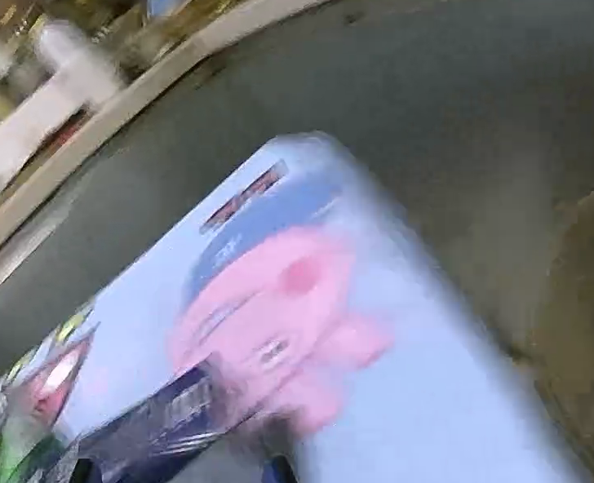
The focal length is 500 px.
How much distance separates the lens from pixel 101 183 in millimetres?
823

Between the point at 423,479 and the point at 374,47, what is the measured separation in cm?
54.1

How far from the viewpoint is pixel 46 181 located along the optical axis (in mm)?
768

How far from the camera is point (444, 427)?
0.570ft

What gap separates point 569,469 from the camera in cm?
13.6

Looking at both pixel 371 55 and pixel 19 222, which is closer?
pixel 371 55

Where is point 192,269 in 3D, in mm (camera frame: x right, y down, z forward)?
(-81, 22, 387)

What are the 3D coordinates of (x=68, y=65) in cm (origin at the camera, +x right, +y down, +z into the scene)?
(-45.8, -40.1, 96.0)

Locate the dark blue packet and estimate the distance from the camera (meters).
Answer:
[164, 431], 0.184 meters

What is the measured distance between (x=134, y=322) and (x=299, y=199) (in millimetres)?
162

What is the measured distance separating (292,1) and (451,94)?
0.235 metres

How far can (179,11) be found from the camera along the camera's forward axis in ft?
3.328

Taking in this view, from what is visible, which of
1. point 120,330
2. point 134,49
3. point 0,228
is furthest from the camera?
point 134,49

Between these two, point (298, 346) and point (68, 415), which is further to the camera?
point (68, 415)

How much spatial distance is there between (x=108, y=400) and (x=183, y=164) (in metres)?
0.635

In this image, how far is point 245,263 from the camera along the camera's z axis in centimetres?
34.6

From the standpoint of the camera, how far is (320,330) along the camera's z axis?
0.833 feet

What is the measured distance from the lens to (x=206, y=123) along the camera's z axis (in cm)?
90.9
